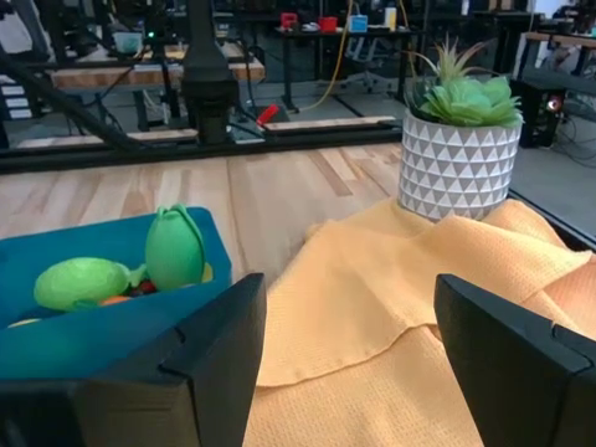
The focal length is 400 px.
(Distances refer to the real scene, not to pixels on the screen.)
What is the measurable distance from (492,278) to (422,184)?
0.494 ft

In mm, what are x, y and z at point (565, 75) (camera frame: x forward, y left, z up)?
(3220, -2242, 1243)

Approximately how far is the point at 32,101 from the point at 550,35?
364.1 centimetres

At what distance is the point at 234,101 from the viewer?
2.231ft

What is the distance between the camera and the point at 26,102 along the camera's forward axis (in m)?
1.65

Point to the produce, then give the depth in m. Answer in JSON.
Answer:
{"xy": [122, 271], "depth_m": 0.343}

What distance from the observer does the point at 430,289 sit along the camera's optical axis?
1.170 feet

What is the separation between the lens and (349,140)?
2.459 feet

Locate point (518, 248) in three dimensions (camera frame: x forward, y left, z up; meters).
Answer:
(0.337, -0.191, -0.022)

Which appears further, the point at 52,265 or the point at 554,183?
the point at 554,183

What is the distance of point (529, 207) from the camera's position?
45.4cm

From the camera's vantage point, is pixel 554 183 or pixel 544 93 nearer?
pixel 554 183

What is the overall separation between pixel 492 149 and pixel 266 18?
4.16 m

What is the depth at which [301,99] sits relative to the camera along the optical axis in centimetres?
455.7

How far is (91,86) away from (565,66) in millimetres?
3916

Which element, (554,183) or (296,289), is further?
(554,183)

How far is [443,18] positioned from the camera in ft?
13.95

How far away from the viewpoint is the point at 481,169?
41.7cm
